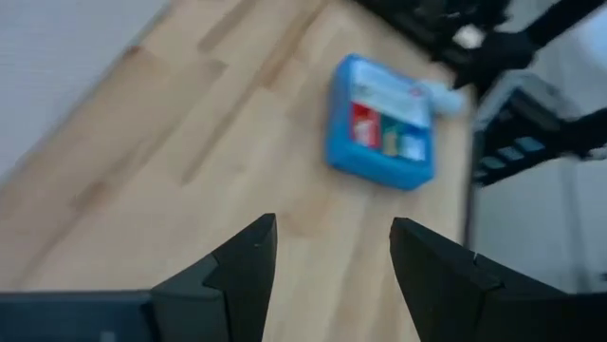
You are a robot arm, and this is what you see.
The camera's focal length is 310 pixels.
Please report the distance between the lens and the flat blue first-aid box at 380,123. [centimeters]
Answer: 39.9 cm
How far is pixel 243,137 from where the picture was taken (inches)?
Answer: 15.0 in
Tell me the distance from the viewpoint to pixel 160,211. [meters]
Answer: 0.302 m
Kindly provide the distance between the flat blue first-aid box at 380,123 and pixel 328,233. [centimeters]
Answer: 15.5 cm
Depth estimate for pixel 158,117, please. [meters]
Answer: 0.344 m
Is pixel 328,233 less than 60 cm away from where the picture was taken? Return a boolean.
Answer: true
